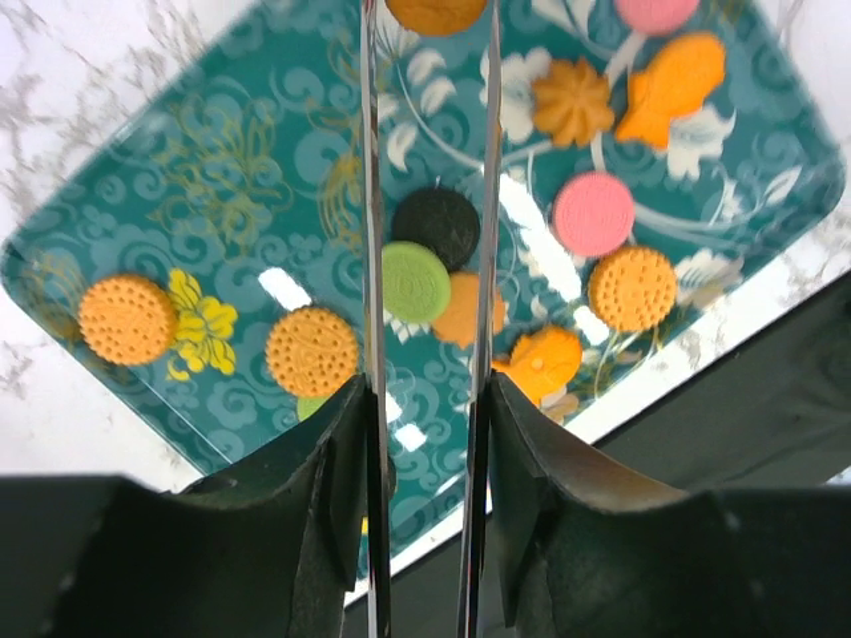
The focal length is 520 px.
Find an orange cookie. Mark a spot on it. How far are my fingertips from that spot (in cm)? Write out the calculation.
Where the fingertips would meet: pixel (427, 385), depth ~ 14.9 cm
Orange cookie: pixel (128, 318), depth ~ 26.6 cm
Forward = object depth - fingertip depth = 26.6 - 14.9 = 11.7 cm
Right of the fingertips ~ -15.5 cm
Down from the fingertips ~ -2.0 cm
Distance = sqrt(forward**2 + right**2 + down**2) = sqrt(11.7**2 + (-15.5)**2 + (-2.0)**2) = 19.5 cm
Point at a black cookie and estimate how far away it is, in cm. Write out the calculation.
Pixel: (435, 218)
Opposite edges: (401, 202), (475, 244)
Apparent size = sqrt((475 - 401)**2 + (244 - 202)**2) = 85 px
True size ~ 4.3 cm
Distance = focal length * true size / apparent size = 520 * 4.3 / 85 = 26.3 cm
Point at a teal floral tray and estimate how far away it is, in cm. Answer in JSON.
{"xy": [222, 196], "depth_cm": 26.7}
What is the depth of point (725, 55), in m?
0.269
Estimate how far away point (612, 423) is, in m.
0.319
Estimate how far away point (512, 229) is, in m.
0.282
